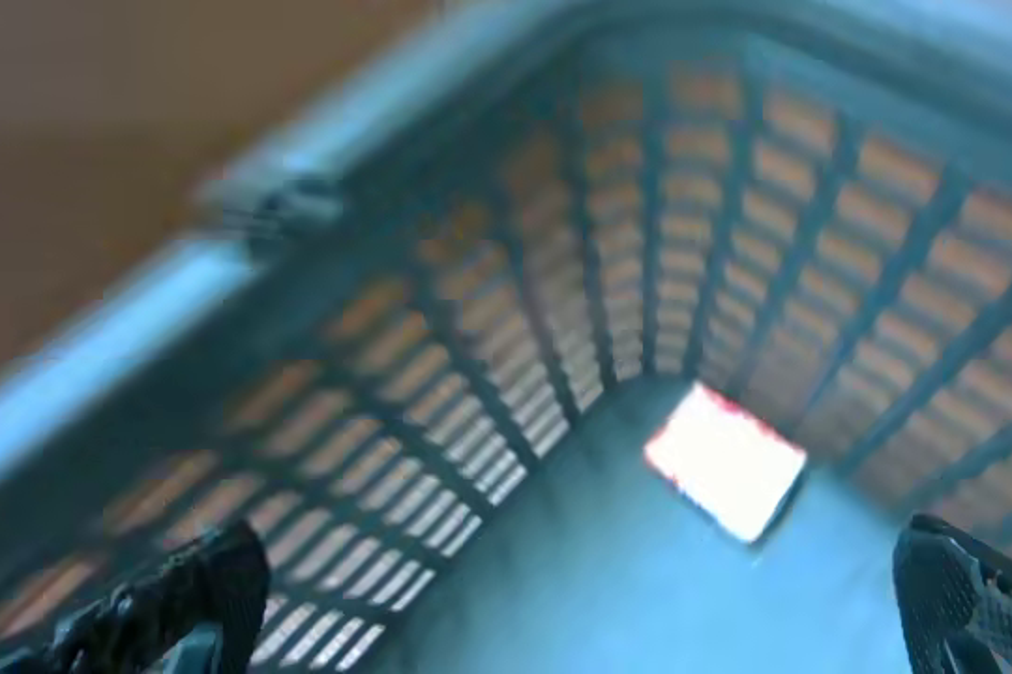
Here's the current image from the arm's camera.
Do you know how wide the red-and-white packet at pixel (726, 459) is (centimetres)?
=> 7.5 centimetres
